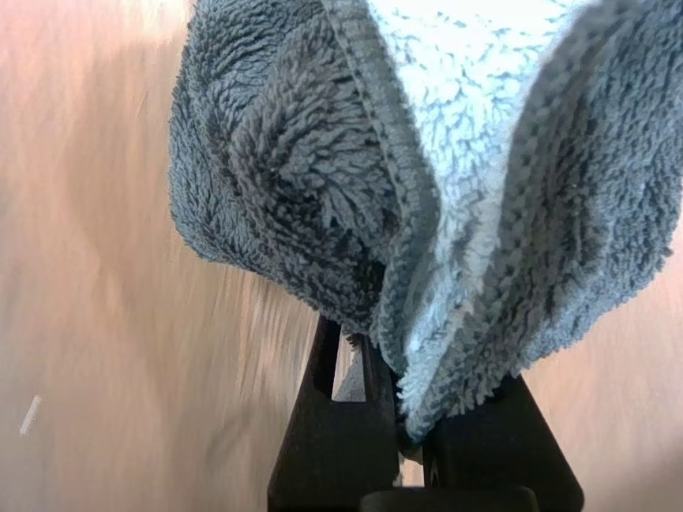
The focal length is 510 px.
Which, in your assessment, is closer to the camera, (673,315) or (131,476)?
(673,315)

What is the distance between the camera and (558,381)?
1.297ft

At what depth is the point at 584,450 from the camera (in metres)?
0.421

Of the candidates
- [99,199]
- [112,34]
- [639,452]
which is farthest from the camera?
[639,452]

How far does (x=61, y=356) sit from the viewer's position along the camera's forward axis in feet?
1.287

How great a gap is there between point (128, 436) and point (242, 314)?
0.155m

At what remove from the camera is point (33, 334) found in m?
0.386

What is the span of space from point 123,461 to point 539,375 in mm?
353

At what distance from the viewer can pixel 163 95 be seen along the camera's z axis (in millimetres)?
321

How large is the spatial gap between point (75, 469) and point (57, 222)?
0.225 m

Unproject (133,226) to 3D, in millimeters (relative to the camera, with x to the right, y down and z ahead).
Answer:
(-146, -21, 352)

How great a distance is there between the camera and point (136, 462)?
0.430 m

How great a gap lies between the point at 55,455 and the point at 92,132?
28.1cm

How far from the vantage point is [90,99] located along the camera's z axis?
1.057 ft

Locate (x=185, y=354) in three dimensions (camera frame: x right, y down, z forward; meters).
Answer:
(-0.121, 0.075, 0.389)

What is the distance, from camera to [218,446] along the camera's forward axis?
1.383 ft

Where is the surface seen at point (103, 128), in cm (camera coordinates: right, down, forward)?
(-15.5, -8.2, 32.9)

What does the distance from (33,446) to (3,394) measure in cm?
5.3

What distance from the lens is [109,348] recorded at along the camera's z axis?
0.389m

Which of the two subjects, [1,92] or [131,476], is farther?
[131,476]

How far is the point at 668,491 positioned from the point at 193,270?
45.1 centimetres

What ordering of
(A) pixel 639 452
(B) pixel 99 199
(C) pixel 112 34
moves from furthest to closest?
(A) pixel 639 452 > (B) pixel 99 199 > (C) pixel 112 34
